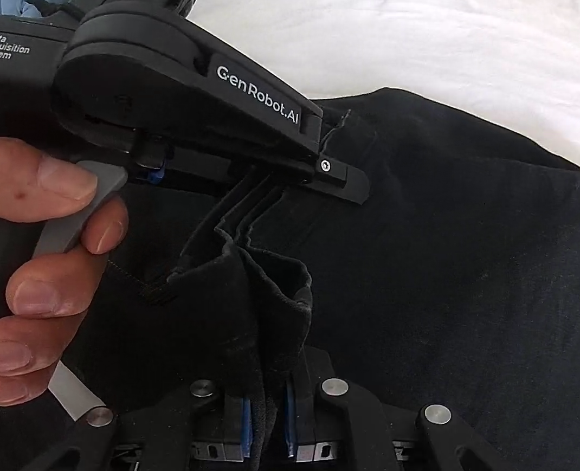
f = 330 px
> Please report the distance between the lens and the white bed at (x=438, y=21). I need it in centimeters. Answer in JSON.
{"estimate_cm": 35.4}
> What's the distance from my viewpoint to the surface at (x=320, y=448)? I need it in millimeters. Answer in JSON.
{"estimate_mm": 71}
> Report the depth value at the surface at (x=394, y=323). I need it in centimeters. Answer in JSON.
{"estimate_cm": 15.6}
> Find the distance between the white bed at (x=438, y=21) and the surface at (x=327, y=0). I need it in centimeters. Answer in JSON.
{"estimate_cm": 18.6}
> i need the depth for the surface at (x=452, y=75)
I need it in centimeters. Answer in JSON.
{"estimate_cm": 28.6}
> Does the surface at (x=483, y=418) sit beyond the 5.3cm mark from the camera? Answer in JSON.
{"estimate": true}
